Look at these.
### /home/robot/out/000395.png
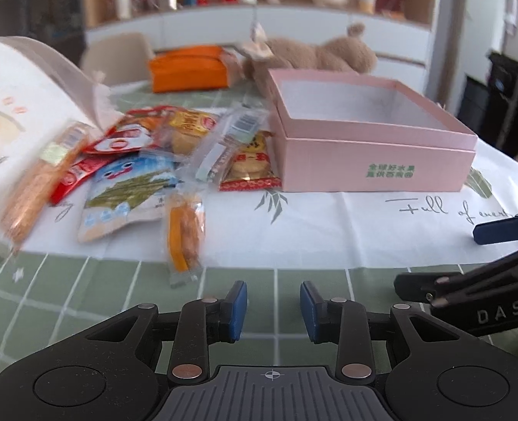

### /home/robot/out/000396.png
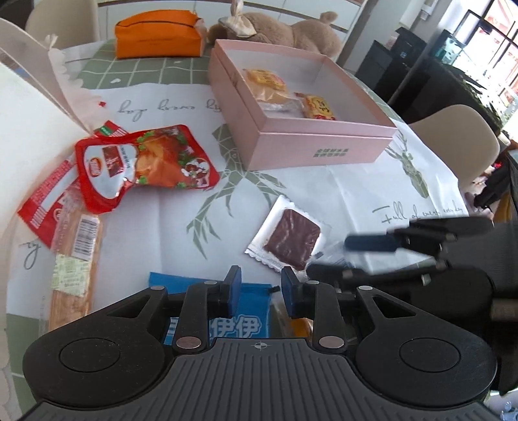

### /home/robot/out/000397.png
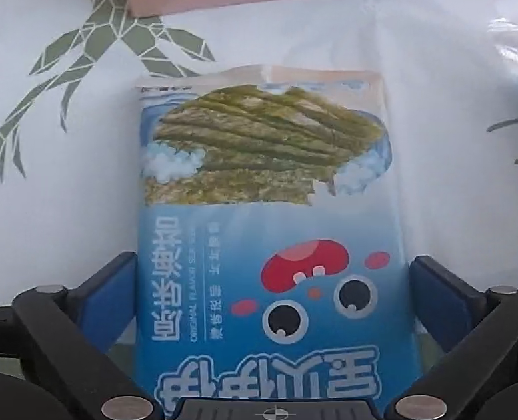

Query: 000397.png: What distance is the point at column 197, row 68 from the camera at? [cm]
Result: The depth is 18.8 cm.
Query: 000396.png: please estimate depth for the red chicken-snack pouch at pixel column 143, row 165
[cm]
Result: Roughly 18.4 cm.
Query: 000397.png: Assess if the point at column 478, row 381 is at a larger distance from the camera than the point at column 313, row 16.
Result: no
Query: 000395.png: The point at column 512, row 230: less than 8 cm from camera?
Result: no
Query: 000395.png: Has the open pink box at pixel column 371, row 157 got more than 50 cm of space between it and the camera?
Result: no
